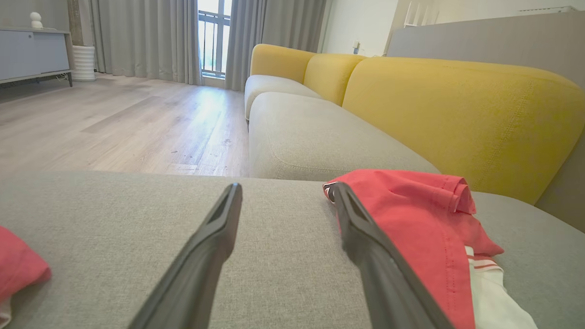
How far do you reckon the surface at <140, 248> is from the surface at <361, 3>, in centimetres? Answer in a sentence. It's about 264.1 centimetres.
What's the distance to the surface at <333, 296> from the camera position, in centimetres? Answer in a sentence. I'd estimate 21.0 centimetres.
If I'm looking through this camera, how far away is the surface at <148, 234>, in centimetres? Answer in a sentence. The surface at <148, 234> sits about 24.1 centimetres away.
At what distance from the camera does the surface at <60, 242> appear, in centimetres? Tell me briefly. 21.4 centimetres.
